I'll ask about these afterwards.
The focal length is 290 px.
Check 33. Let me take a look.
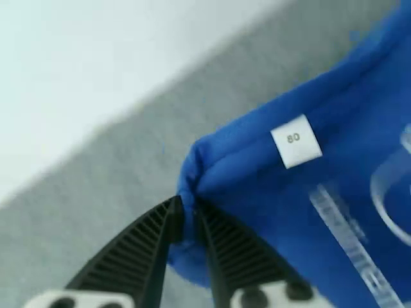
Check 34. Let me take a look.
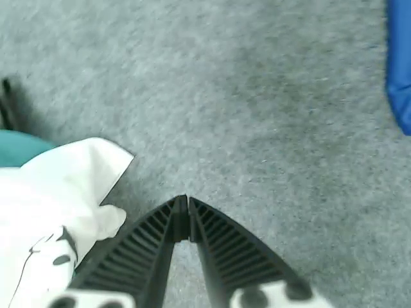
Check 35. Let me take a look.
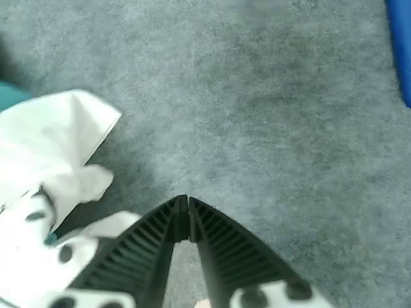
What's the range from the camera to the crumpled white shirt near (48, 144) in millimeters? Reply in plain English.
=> The crumpled white shirt near (48, 144) appears at a camera distance of 198 millimeters.
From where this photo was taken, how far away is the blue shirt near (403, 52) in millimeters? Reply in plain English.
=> The camera sees the blue shirt near (403, 52) at a depth of 222 millimeters.
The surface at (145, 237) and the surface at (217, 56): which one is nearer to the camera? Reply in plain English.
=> Comparing the surface at (145, 237) with the surface at (217, 56), the nearer to the camera is the surface at (145, 237).
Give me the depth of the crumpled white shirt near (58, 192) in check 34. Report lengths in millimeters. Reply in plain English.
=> The z-distance from the camera to the crumpled white shirt near (58, 192) in check 34 is 214 millimeters.
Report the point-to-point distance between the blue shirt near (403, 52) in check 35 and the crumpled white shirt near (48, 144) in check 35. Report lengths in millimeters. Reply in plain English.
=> The 3D distance between the blue shirt near (403, 52) in check 35 and the crumpled white shirt near (48, 144) in check 35 comes to 269 millimeters.
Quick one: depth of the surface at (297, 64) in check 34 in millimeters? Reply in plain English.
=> In camera coordinates, the surface at (297, 64) in check 34 has a depth of 257 millimeters.
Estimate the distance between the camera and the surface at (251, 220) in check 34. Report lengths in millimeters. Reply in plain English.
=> From where the picture was taken, the surface at (251, 220) in check 34 is about 265 millimeters away.
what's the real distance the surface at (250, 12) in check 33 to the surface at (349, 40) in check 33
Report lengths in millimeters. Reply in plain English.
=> The real-world distance between the surface at (250, 12) in check 33 and the surface at (349, 40) in check 33 is approximately 115 millimeters.
